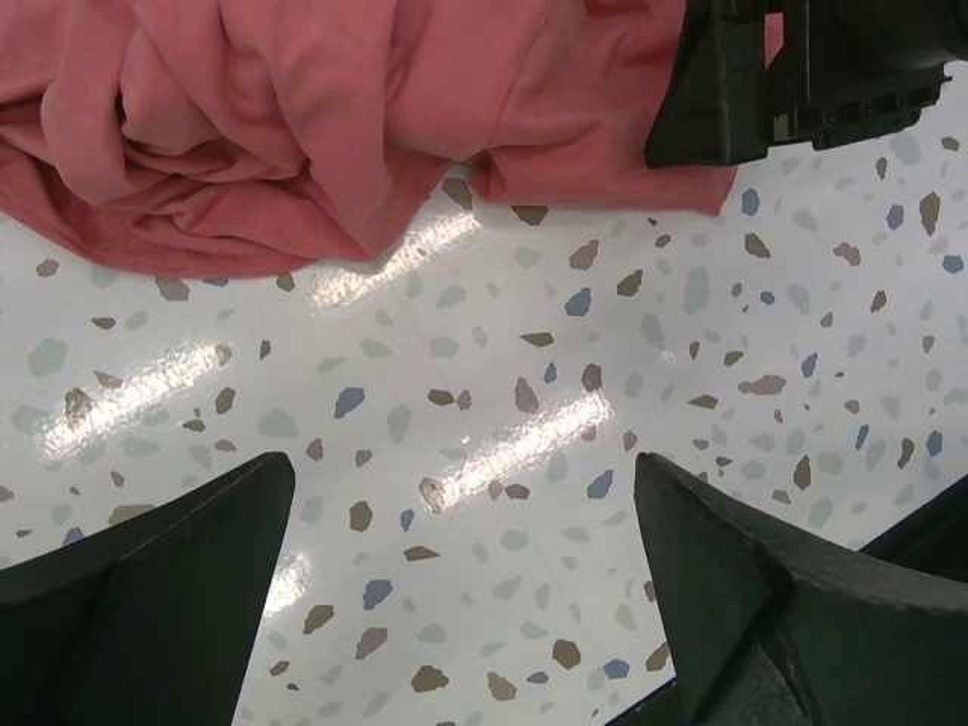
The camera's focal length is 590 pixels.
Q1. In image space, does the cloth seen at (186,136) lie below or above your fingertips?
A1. Above

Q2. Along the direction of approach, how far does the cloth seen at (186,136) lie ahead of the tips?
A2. 0.144 m

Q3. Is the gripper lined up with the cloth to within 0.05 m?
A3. No

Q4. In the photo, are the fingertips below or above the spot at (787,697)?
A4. Above

